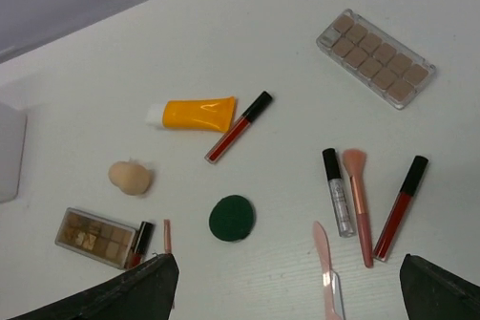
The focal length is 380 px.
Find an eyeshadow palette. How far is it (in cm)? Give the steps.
Position in the image: (375, 57)
Edge pixels: (359, 78), (390, 37)
Size in the image = √((390 − 359)² + (78 − 37)²) = 51 px
Physical size ≈ 5.2 cm
Depth = focal length × physical size / size in the image = 380 × 5.2 / 51 = 38.7 cm
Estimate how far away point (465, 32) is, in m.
0.367
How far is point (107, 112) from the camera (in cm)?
52.5
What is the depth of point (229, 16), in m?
0.484
